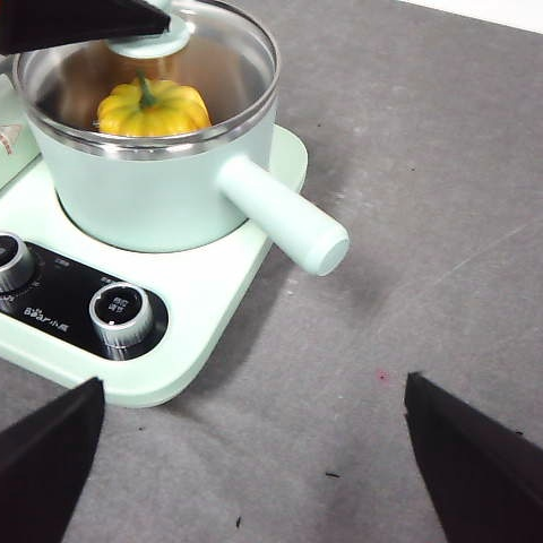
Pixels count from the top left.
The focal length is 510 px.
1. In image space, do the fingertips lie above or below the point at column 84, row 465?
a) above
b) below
a
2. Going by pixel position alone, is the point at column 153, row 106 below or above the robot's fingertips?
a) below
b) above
b
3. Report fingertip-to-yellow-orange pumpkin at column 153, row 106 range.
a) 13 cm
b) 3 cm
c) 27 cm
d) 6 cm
c
